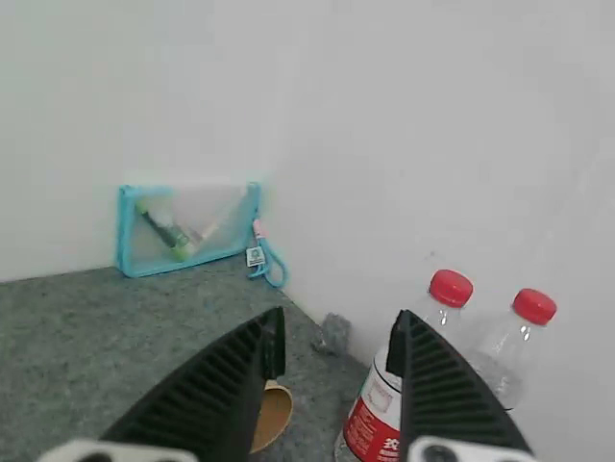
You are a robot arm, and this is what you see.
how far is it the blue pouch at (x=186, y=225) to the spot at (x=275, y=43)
About 27.4 centimetres apart.
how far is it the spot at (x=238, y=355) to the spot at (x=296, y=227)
About 52.1 centimetres apart.
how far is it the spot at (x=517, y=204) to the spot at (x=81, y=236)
About 49.5 centimetres apart.
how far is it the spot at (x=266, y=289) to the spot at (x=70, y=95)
About 33.6 centimetres apart.
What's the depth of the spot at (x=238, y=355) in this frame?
About 10.5 centimetres from the camera.
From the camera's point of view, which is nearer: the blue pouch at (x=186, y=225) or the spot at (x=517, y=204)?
Going with the spot at (x=517, y=204).
